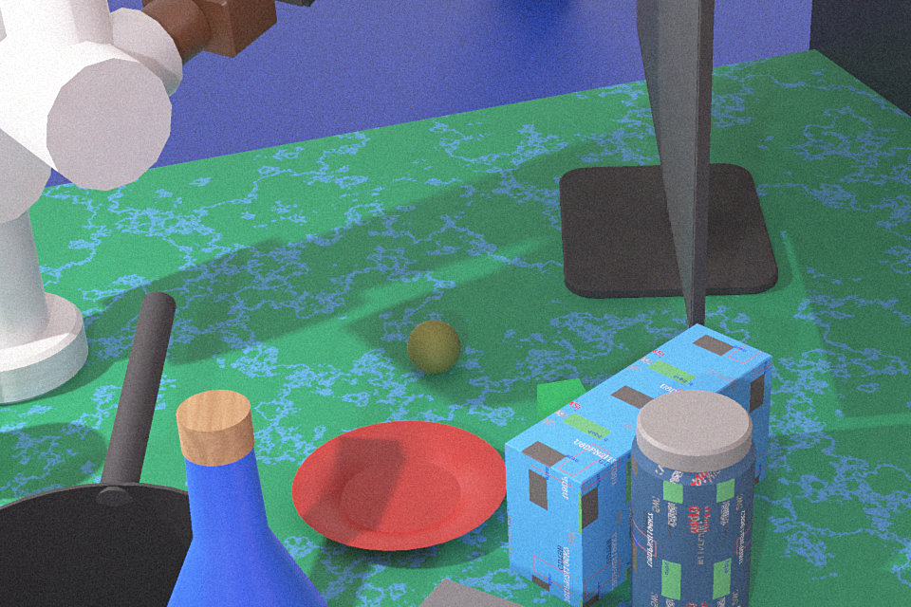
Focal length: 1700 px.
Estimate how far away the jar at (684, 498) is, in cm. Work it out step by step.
Actual size ~ 6.8 cm
Edge pixels: (631, 498), (752, 498)
Size in the image = 752 - 631 = 121 px
Depth = focal length * actual size / size in the image = 1700 * 6.8 / 121 = 95.5 cm
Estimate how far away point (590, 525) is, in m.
0.997
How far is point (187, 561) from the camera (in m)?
0.722
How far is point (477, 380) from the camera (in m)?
1.250
